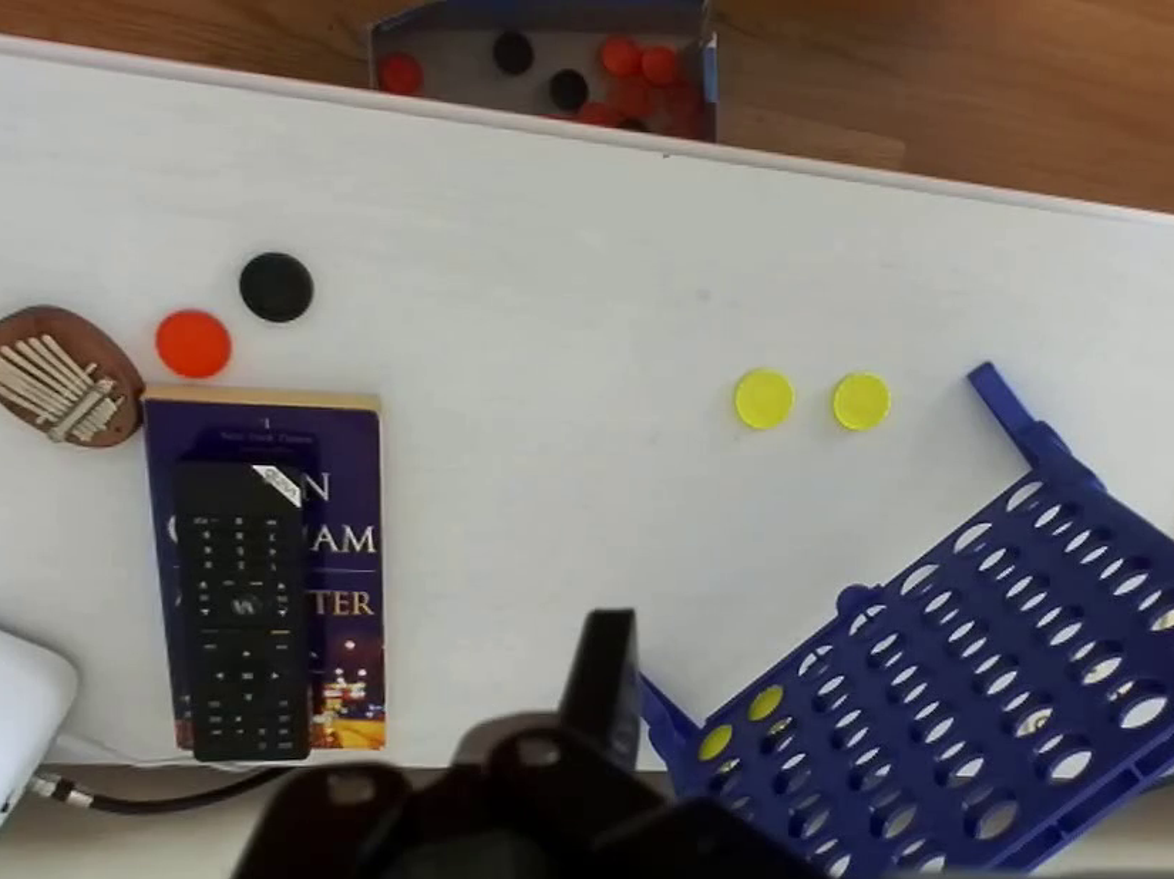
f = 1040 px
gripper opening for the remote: 6.2 cm.
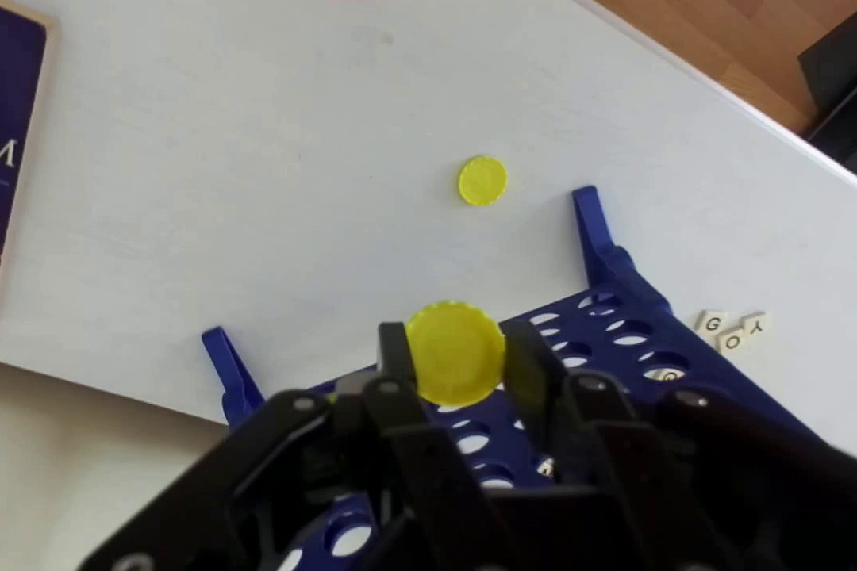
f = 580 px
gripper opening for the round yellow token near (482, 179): 3.2 cm.
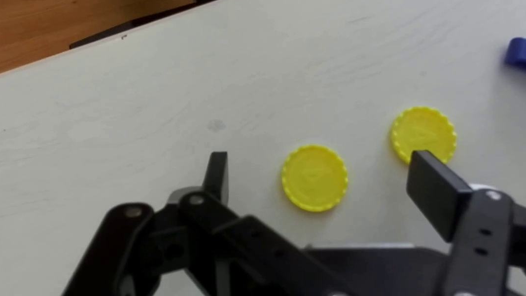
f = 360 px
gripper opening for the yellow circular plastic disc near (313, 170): 3.2 cm.
